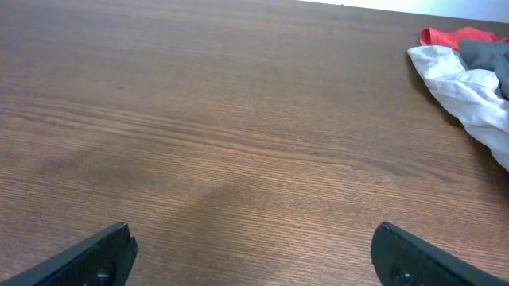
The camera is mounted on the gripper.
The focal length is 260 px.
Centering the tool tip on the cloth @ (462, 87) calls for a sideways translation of 0.251 metres to the right.
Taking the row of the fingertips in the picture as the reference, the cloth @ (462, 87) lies above it.
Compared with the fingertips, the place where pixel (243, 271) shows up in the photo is lower.
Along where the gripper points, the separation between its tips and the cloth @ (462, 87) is 0.236 metres.
